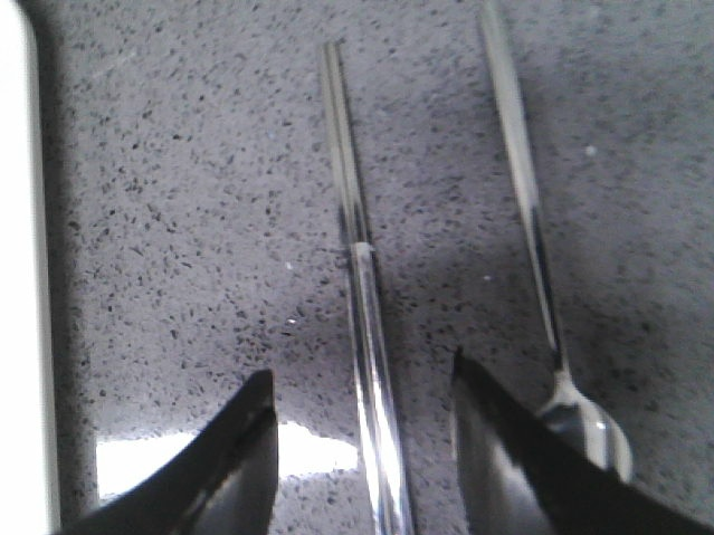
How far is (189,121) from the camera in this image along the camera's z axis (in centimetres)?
20.2

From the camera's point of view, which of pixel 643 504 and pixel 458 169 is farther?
pixel 458 169

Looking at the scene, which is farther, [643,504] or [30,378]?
[30,378]

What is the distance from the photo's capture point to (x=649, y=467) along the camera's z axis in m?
0.186

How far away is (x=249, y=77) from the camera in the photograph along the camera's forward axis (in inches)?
7.96

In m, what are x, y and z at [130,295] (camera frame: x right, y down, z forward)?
(-0.081, 0.010, 0.198)

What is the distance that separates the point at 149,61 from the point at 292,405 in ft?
0.448

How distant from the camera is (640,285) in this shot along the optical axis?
0.191 m

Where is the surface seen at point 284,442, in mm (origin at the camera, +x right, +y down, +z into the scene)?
(-25, 61, 192)

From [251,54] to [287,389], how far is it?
0.403 ft

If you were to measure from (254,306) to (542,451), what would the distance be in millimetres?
133

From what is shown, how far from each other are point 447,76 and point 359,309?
0.090m

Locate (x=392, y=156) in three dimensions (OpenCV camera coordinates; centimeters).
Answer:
(1.3, -4.0, 19.8)

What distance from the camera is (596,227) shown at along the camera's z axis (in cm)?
19.3

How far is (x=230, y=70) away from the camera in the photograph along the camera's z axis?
0.665 ft

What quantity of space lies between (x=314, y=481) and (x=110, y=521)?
13.3 centimetres

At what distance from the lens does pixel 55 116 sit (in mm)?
204

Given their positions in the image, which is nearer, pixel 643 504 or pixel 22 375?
pixel 643 504

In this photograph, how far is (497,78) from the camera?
197 mm

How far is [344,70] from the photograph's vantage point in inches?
7.91
